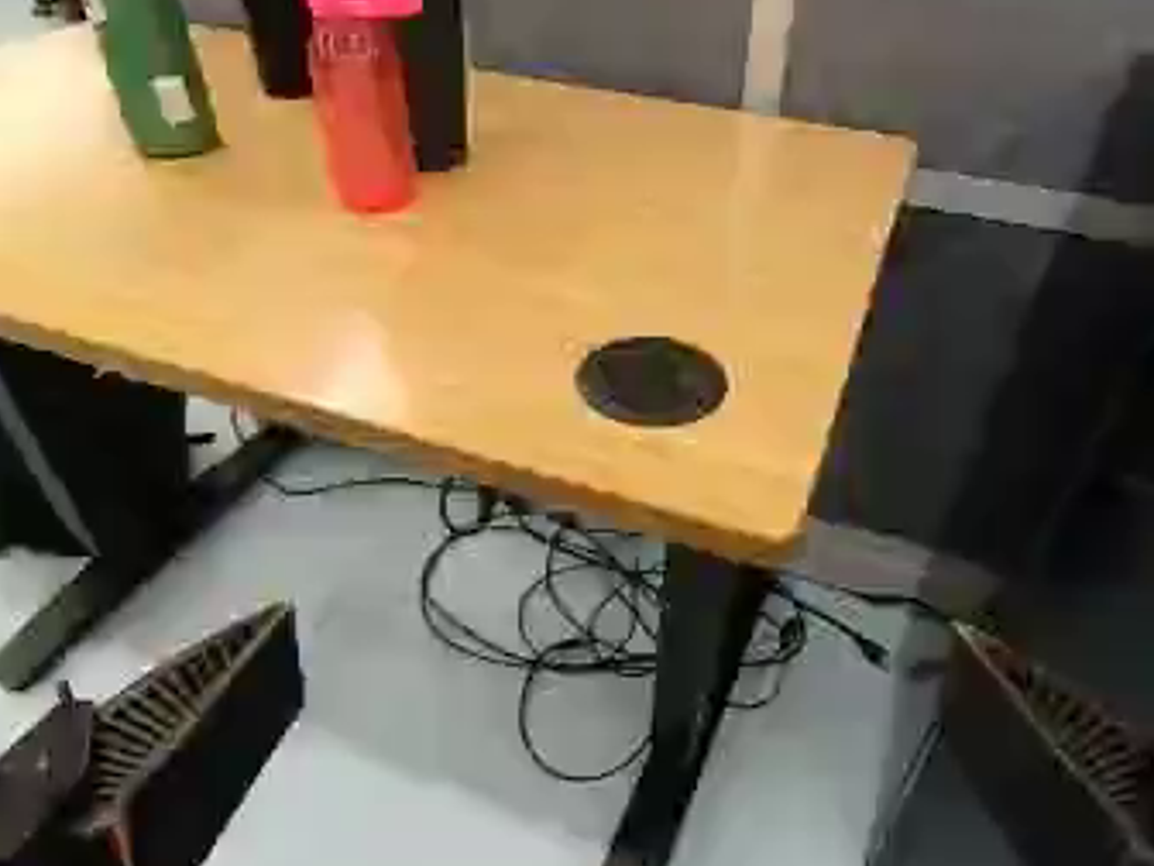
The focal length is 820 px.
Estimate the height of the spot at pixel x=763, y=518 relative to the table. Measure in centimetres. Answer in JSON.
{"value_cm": 0.0}

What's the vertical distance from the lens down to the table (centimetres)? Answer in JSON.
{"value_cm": 30.1}

